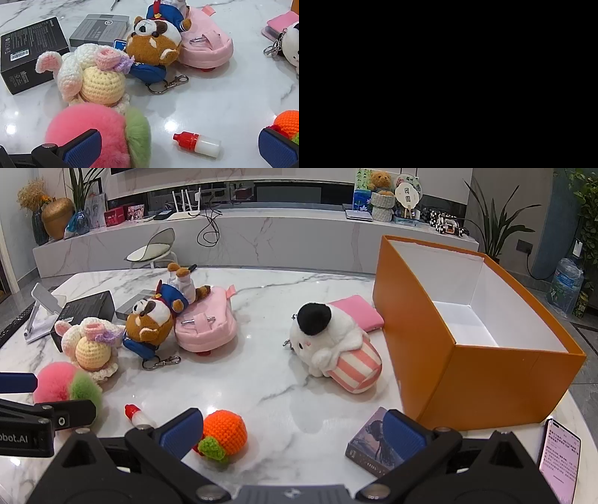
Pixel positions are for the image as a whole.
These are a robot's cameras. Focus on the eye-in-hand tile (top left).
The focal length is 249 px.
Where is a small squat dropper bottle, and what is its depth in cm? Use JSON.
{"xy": [196, 143], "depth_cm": 24.1}
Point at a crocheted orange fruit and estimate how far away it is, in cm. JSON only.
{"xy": [293, 126], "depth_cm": 23.4}
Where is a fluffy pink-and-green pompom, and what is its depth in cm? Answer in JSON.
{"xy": [114, 144], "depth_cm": 18.2}
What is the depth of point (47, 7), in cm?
48.6
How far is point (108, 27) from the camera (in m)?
0.395
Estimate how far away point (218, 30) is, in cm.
35.0
